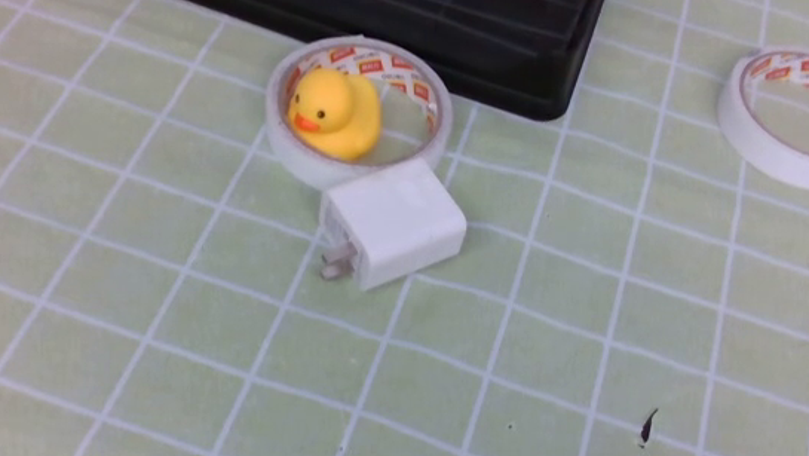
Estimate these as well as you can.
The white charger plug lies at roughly 39.9 centimetres from the camera.
